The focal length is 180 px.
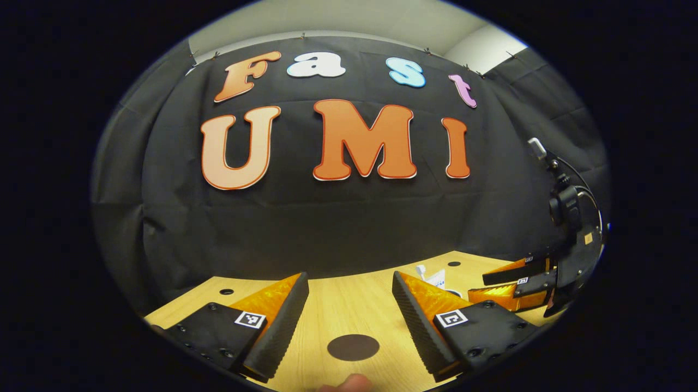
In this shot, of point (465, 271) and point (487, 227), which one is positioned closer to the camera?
point (465, 271)

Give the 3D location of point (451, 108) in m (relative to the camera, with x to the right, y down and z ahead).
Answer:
(0.514, -0.521, 0.649)

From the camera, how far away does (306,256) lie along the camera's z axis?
0.561m

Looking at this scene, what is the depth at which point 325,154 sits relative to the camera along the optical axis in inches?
21.45

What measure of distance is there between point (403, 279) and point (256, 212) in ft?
1.717

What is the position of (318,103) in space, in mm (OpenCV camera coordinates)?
(-108, -391, 525)

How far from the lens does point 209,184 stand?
466 mm

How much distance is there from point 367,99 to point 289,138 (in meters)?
0.341

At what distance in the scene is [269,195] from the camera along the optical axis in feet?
1.699

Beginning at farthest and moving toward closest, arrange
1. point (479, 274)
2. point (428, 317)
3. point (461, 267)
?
point (461, 267) > point (479, 274) > point (428, 317)

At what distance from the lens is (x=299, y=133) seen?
20.57 inches

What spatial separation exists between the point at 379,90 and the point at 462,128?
1.452ft

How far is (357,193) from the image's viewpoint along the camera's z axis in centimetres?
58.1

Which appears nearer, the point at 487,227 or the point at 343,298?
the point at 343,298

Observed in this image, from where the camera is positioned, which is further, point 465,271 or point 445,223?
point 445,223

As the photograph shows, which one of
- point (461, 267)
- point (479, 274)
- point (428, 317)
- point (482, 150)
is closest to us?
point (428, 317)

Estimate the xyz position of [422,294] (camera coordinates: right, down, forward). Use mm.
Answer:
(49, 71, 93)

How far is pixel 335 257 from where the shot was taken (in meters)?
0.583

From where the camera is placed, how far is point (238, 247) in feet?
1.658

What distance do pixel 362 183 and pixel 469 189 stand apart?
51.8 centimetres

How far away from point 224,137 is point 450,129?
36.52 inches

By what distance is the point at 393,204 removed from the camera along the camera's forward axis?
61.3 cm

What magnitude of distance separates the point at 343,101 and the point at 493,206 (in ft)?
2.711
